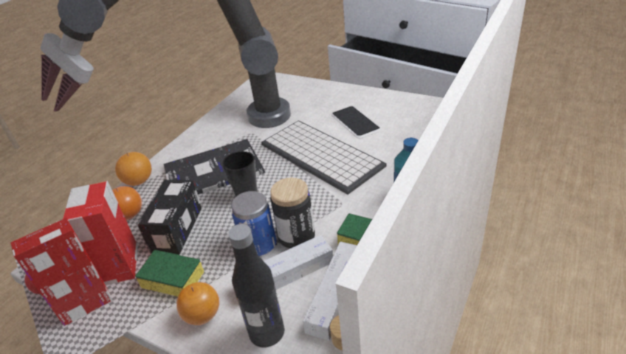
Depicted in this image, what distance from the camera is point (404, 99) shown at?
1317 millimetres

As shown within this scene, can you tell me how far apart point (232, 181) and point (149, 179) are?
273 mm

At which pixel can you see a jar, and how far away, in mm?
(292, 212), 850 mm

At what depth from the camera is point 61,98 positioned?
1.132 metres

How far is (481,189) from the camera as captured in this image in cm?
114.7

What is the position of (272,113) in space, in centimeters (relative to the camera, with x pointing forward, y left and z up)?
(126.2, 10.7, 17.0)

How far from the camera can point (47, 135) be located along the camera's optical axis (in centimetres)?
261.0

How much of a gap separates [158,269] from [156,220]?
95 mm

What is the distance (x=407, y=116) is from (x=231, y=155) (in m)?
0.498

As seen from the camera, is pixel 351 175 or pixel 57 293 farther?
pixel 351 175

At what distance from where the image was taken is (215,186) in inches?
42.63

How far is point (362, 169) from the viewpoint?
106.3cm

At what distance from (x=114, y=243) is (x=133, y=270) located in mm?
85

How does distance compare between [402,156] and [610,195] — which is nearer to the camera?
[402,156]

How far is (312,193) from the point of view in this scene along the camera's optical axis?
1.041m

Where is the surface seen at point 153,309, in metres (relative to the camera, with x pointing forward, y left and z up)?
(0.837, 0.282, -0.234)

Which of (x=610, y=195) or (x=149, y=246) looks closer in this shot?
(x=149, y=246)

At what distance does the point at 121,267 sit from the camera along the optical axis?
34.36 inches

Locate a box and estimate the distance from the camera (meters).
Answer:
(61, 271), 0.773 meters

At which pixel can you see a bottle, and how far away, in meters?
(255, 290), 0.671 meters
